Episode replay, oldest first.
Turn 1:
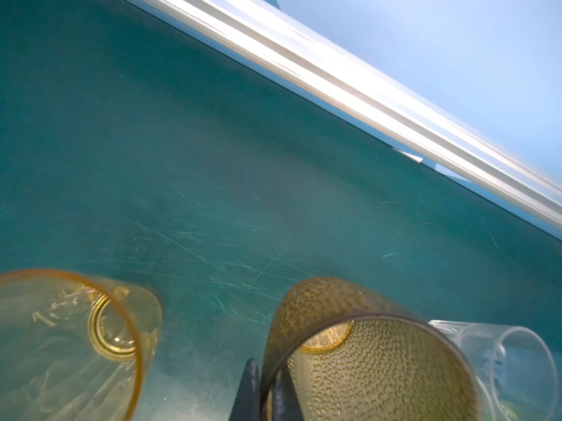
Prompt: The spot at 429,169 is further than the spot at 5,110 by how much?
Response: 152 mm.

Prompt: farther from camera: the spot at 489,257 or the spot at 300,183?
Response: The spot at 489,257.

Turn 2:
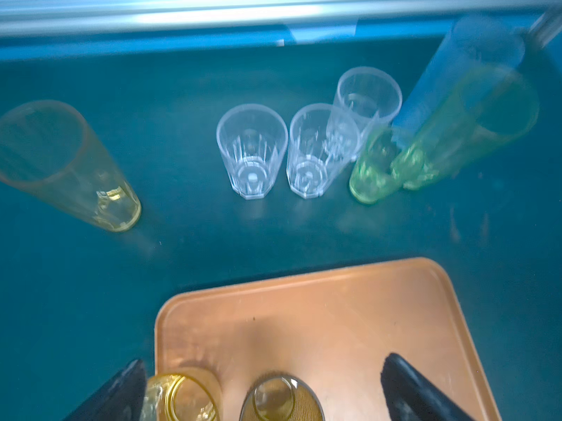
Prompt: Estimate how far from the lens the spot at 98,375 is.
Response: 238 mm.

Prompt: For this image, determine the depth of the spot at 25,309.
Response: 252 mm.

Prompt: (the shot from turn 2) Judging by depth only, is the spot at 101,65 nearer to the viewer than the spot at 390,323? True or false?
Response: False.

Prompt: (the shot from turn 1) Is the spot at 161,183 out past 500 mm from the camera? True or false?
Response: False.

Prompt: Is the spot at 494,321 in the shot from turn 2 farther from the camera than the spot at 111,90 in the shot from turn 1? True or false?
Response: True.

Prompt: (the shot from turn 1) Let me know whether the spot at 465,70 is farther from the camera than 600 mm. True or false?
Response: False.

